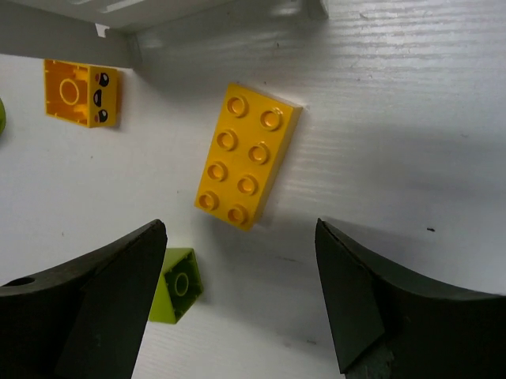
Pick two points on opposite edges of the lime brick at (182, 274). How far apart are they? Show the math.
Real span: about 4.3 cm
Edge pixels: (170, 323), (190, 248)
Apparent span = sqrt((190 - 170)^2 + (323 - 248)^2) = 78 px
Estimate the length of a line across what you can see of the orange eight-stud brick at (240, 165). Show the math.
Real span: about 6.3 cm
Edge pixels: (221, 219), (266, 94)
Apparent span = sqrt((266 - 221)^2 + (219 - 94)^2) = 133 px
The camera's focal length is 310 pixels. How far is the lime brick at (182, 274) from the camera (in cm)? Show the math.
Depth = focal length * real span / apparent span = 310 * 4.3 / 78 = 17.1 cm
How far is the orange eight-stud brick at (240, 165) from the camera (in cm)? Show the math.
Depth = focal length * real span / apparent span = 310 * 6.3 / 133 = 14.7 cm
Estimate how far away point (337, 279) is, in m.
0.114
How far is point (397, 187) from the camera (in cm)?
14.2
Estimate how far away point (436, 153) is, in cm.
13.3
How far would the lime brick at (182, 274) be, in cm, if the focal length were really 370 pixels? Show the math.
Depth = focal length * real span / apparent span = 370 * 4.3 / 78 = 20.4 cm
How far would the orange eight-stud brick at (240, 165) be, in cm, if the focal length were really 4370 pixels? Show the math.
Depth = focal length * real span / apparent span = 4370 * 6.3 / 133 = 207.0 cm
